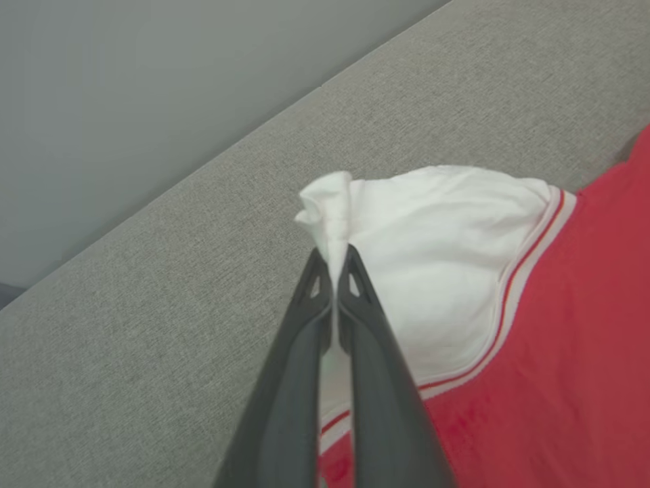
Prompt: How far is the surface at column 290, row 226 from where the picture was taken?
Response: about 7.9 in

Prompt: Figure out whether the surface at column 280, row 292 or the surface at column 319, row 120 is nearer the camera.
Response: the surface at column 280, row 292

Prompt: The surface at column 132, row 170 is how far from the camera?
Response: about 16.4 in

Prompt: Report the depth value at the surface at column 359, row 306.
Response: about 3.2 in

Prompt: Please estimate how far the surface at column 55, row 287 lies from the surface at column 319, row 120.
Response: about 8.9 in

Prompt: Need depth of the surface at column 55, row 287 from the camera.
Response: about 9.1 in

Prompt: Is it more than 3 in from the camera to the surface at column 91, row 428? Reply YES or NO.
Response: YES

